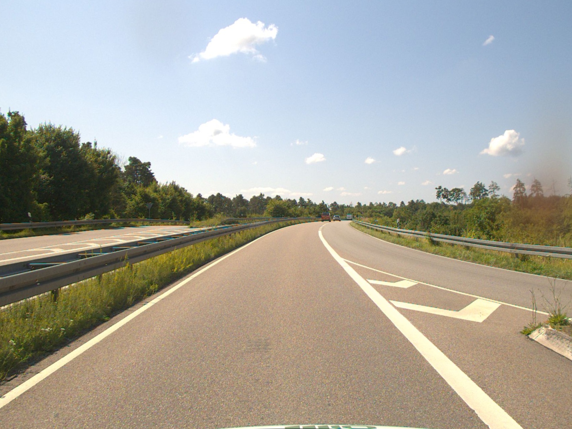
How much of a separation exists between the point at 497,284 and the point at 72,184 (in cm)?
4385

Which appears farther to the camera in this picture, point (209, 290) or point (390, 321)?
point (209, 290)

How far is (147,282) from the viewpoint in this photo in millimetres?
11338

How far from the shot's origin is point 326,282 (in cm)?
1267

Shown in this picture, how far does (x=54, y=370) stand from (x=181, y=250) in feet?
37.1

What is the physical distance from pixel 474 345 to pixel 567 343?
3.38ft

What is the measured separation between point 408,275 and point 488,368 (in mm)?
8986

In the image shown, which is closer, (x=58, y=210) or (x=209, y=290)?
(x=209, y=290)

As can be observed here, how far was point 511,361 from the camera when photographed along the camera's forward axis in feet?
19.8

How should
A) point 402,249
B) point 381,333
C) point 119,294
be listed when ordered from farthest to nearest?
point 402,249, point 119,294, point 381,333

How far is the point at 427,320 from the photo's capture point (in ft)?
26.9

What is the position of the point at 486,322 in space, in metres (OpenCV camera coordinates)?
(2.86, 1.47, 8.18)

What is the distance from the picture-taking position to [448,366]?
19.3ft

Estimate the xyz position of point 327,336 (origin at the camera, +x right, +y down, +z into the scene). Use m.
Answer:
(0.51, 1.43, 7.09)

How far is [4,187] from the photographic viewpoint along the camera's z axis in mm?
38866

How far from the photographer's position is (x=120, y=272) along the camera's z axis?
971cm

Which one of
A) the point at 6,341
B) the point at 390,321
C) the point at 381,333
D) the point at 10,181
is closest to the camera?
the point at 6,341

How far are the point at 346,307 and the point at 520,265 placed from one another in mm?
10998

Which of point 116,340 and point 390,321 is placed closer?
point 116,340

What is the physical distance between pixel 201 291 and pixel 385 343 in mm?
5206

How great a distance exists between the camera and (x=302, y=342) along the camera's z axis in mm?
6796

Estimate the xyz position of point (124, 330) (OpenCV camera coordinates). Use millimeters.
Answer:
(-2061, 1413, 7432)

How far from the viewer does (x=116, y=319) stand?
27.1ft
